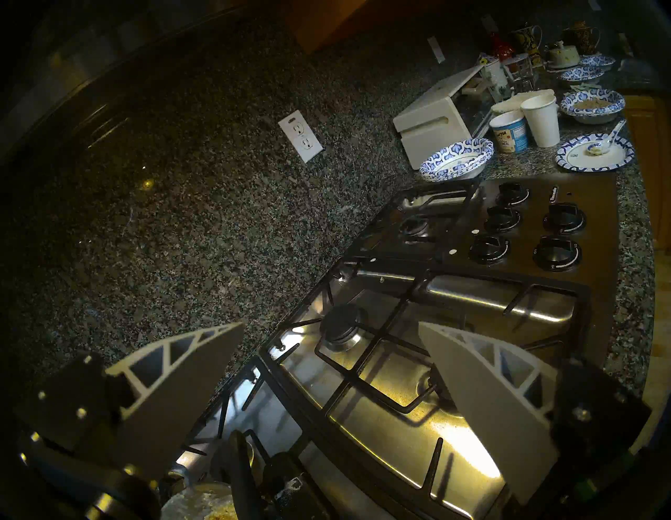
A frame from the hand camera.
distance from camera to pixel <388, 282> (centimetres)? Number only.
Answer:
47
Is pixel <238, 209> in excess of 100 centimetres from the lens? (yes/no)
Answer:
no
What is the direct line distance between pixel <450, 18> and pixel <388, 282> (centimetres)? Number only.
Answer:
137
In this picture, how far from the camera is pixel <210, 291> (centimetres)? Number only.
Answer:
51
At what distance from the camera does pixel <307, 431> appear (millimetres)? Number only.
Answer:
323
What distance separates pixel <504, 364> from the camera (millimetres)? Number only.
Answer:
70
